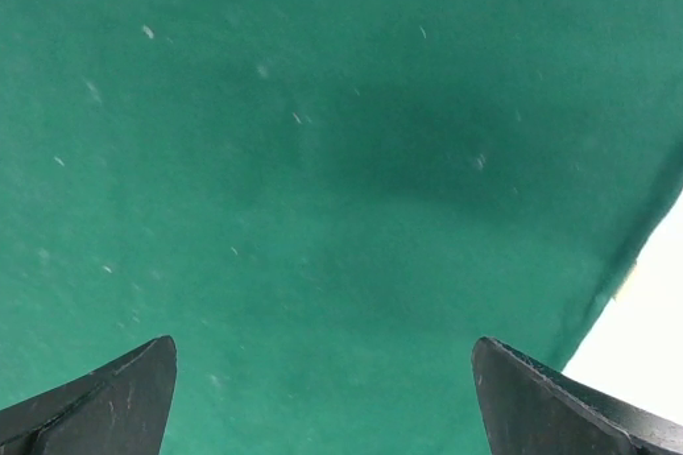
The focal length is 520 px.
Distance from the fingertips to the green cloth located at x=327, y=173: 6.0 cm.
